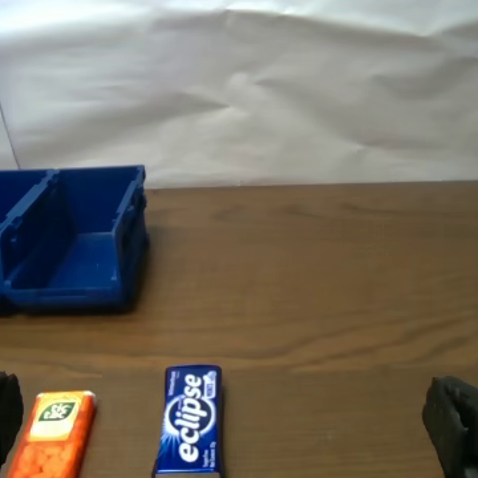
Along the gripper's pointing direction, the blue pack near 190,446 lies ahead of the fingertips by 0.088 meters.
Along the gripper's pointing direction, the orange box near 53,440 lies ahead of the fingertips by 0.096 meters.
The lateral shift required before the jaws line up with the blue pack near 190,446 is 0.023 meters to the left.
With respect to the fingers, the orange box near 53,440 is located on the left.
